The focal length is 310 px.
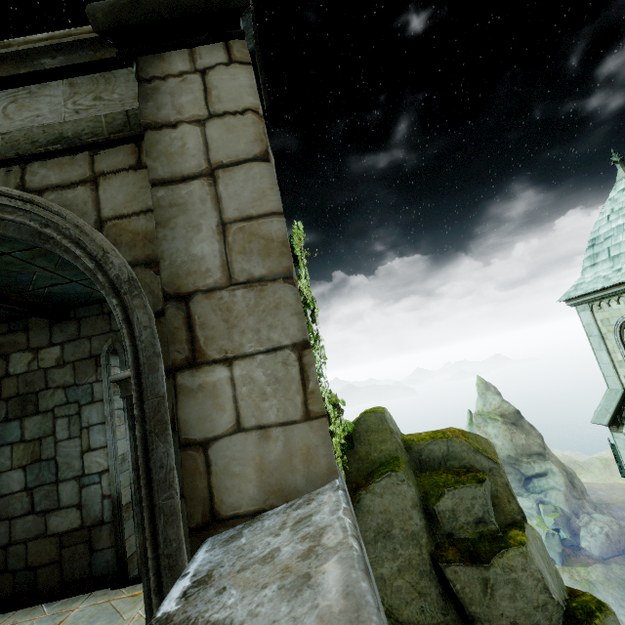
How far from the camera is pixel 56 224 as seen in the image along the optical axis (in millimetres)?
2059

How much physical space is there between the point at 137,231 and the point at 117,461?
4398mm

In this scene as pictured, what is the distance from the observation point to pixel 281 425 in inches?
58.3

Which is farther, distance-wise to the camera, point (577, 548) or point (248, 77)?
point (577, 548)

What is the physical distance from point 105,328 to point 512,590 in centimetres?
645

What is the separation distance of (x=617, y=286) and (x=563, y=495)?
60.4 metres

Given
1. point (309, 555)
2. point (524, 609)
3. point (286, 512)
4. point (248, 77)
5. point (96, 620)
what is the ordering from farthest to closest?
1. point (96, 620)
2. point (524, 609)
3. point (248, 77)
4. point (286, 512)
5. point (309, 555)

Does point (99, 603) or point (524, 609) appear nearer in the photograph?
point (524, 609)

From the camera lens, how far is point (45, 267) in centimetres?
384

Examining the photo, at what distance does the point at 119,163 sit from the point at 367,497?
4.31 metres

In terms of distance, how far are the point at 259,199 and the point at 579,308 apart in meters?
20.5

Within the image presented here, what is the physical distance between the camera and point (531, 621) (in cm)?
318

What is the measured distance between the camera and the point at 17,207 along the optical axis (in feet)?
6.77

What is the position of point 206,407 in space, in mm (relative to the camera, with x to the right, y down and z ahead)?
(-507, 456, 1495)

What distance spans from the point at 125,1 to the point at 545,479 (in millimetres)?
78710

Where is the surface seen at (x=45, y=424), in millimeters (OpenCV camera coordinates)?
(-4237, 1774, 4957)

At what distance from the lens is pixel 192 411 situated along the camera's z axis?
1.49 metres

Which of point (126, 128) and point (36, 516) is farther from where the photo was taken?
point (36, 516)

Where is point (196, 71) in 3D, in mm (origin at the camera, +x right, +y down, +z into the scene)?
(-708, -1473, 1912)

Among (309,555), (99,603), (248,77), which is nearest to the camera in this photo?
(309,555)

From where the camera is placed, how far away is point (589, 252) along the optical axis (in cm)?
1612

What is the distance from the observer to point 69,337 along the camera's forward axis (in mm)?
5246

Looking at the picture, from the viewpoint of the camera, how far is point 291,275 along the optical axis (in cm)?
165
